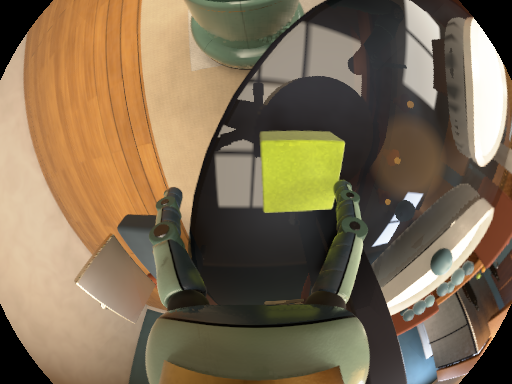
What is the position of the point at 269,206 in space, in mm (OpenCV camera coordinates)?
(9, 10, 115)

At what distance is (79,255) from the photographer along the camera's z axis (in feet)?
4.99

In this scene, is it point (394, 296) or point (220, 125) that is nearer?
point (220, 125)

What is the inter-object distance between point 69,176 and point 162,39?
1668mm

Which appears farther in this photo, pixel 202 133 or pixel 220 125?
pixel 202 133

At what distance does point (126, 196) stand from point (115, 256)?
1311 millimetres

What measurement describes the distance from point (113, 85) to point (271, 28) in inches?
39.58

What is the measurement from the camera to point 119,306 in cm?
11.9

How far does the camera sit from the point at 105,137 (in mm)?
811

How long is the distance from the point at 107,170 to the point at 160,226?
1.45 meters

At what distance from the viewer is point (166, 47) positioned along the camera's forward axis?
550 millimetres

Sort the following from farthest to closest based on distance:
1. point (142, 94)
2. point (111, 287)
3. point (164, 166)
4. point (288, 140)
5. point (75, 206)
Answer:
point (75, 206) → point (164, 166) → point (142, 94) → point (111, 287) → point (288, 140)

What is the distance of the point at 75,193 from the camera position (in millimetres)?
1089

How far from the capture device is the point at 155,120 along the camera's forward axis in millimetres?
774

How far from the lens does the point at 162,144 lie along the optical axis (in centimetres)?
85.6

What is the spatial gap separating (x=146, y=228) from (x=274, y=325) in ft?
0.51

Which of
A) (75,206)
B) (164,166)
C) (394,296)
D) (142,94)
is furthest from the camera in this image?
(75,206)

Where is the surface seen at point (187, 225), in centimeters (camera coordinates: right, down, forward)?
(-52.8, 25.8, 120.6)

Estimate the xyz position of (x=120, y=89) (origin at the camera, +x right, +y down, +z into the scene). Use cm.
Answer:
(-82.8, -62.6, 65.2)

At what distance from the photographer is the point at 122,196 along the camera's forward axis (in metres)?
1.09

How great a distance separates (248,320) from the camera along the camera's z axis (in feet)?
0.09

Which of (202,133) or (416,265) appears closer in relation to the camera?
(416,265)

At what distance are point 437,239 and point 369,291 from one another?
0.761ft
